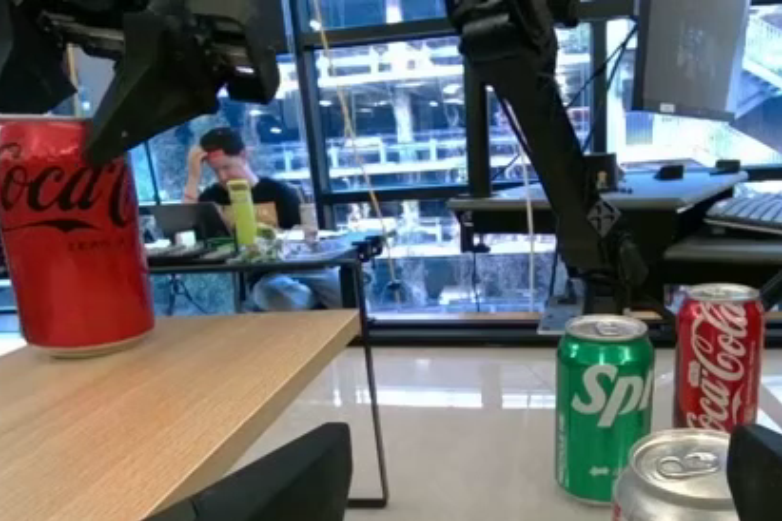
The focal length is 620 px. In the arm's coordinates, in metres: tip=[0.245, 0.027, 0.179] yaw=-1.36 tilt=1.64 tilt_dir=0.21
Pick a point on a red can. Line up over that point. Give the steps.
Red can: pixel (63, 198)
Where the gripper would land: below the image
Offset right in the image ≈ -0.207 m
Offset up in the image ≈ 0.208 m
Image right, in the arm's axes = (cos(yaw), sin(yaw)) = (cos(-1.36), sin(-1.36)) = (0.209, -0.978)
Image up, in the arm's axes = (-sin(yaw), cos(yaw)) = (0.978, 0.209)
Move = offset right * image right + offset up * image up = -0.207 * (0.209, -0.978) + 0.208 * (0.978, 0.209) = (0.160, 0.246) m
New position = tip + move = (0.245, 0.027) + (0.160, 0.246) = (0.405, 0.273) m
Length of the move = sqrt(0.160^2 + 0.246^2) = 0.293 m
Lined up before moving (within 0.02 m)? 0.293 >= 0.02, so no
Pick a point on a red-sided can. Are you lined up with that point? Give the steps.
Red-sided can: pixel (718, 348)
Where the gripper would land: below the image
Offset right in the image ≈ 0.176 m
Offset up in the image ≈ 0.343 m
Image right, in the arm's axes = (cos(yaw), sin(yaw)) = (cos(-1.36), sin(-1.36)) = (0.209, -0.978)
Image up, in the arm's axes = (-sin(yaw), cos(yaw)) = (0.978, 0.209)
Move = offset right * image right + offset up * image up = 0.176 * (0.209, -0.978) + 0.343 * (0.978, 0.209) = (0.372, -0.100) m
New position = tip + move = (0.245, 0.027) + (0.372, -0.100) = (0.617, -0.073) m
Length of the move = sqrt(0.372^2 + (-0.100)^2) = 0.385 m
Lined up (within 0.02 m)? 0.385 >= 0.02, so no
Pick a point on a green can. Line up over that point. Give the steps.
Green can: pixel (604, 358)
Where the gripper would land: below the image
Offset right in the image ≈ 0.074 m
Offset up in the image ≈ 0.268 m
Image right, in the arm's axes = (cos(yaw), sin(yaw)) = (cos(-1.36), sin(-1.36)) = (0.209, -0.978)
Image up, in the arm's axes = (-sin(yaw), cos(yaw)) = (0.978, 0.209)
Move = offset right * image right + offset up * image up = 0.074 * (0.209, -0.978) + 0.268 * (0.978, 0.209) = (0.278, -0.016) m
New position = tip + move = (0.245, 0.027) + (0.278, -0.016) = (0.523, 0.011) m
Length of the move = sqrt(0.278^2 + (-0.016)^2) = 0.278 m
Lined up before moving (within 0.02 m)? 0.278 >= 0.02, so no
